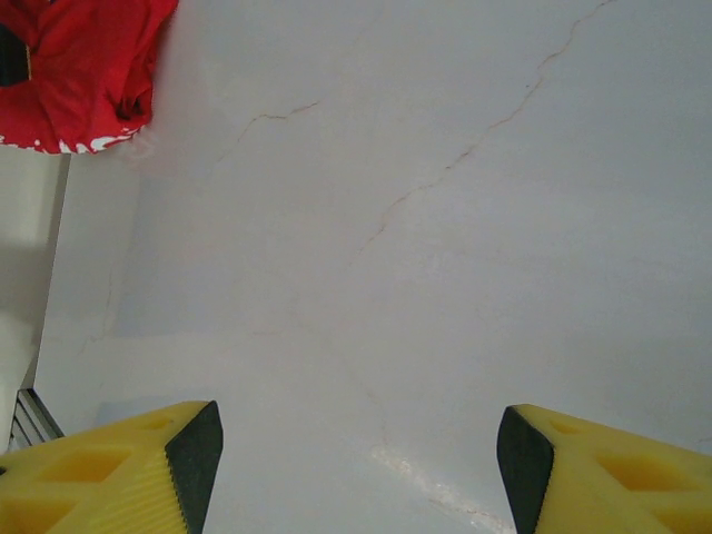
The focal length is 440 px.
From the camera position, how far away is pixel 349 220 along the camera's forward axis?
27.4cm

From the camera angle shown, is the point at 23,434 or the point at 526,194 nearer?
the point at 526,194

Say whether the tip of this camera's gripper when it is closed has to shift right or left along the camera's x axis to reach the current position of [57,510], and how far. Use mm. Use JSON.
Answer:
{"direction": "left", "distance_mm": 42}

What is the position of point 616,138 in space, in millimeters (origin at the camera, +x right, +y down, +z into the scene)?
(111, -54, 183)

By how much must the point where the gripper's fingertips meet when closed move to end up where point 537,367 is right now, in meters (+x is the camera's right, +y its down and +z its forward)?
(0.082, 0.012, 0.103)

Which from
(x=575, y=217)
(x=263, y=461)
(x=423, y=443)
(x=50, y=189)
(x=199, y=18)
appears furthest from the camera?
(x=50, y=189)

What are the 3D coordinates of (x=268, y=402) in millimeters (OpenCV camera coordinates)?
(-60, 96, 310)

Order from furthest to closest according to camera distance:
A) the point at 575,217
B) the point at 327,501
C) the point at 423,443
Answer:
the point at 327,501
the point at 423,443
the point at 575,217

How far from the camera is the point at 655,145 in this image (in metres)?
0.17

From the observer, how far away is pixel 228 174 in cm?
36.0

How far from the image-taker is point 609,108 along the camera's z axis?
186 millimetres

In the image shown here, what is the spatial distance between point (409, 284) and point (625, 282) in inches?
4.07

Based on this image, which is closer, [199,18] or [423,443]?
[423,443]

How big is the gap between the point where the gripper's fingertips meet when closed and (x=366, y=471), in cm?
18.0

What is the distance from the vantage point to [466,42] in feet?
0.76

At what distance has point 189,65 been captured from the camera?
41.4 cm

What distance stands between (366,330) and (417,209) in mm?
77

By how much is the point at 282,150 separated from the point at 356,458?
215 millimetres

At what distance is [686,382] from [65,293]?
66.3 centimetres

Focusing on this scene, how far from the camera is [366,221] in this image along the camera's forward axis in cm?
26.5

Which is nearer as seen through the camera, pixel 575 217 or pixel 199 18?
pixel 575 217

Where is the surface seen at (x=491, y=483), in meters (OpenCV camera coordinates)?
(0.065, 0.103, 0.206)

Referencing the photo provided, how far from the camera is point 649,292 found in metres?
0.17

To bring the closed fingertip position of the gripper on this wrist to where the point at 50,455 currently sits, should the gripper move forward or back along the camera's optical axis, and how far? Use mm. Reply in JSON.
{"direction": "back", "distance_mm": 27}

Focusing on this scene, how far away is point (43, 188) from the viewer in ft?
2.09

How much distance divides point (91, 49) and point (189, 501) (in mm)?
506

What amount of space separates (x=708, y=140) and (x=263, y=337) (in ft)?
0.89
